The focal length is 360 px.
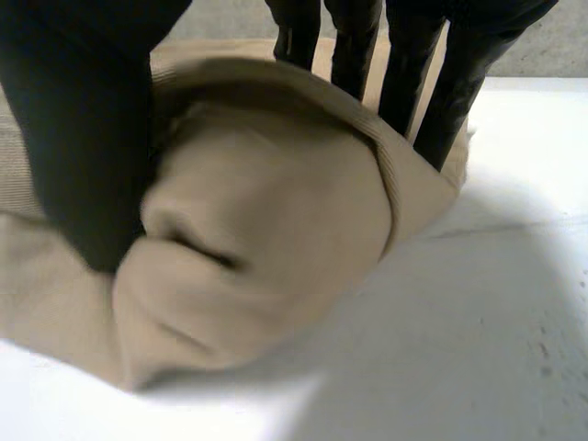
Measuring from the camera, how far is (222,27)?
76.0 cm

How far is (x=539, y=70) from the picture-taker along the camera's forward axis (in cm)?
50.2

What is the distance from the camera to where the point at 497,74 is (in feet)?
1.74

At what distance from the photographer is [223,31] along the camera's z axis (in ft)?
2.50

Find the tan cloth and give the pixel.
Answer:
(275, 239)
